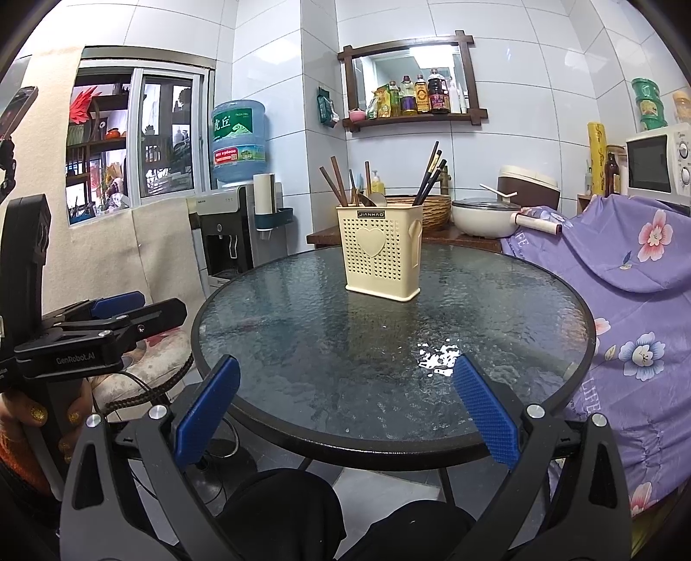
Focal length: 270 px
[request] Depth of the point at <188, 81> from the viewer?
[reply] Its depth is about 913 mm.
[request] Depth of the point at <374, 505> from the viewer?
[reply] Its depth is about 619 mm.
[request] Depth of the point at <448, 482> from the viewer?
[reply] Its depth is about 585 mm.
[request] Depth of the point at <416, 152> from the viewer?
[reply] Its depth is about 1246 mm.
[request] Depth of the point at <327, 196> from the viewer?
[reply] Its depth is about 1277 mm.
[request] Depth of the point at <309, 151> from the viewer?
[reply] Its depth is about 1104 mm.
